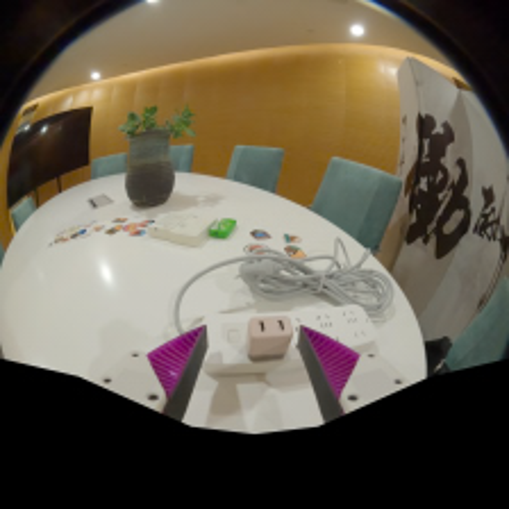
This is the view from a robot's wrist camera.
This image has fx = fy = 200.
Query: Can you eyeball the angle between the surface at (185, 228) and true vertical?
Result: 89°
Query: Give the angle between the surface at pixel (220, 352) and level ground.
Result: 2°
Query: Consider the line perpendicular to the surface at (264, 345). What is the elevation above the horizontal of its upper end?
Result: 2°
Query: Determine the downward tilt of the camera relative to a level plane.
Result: 31°
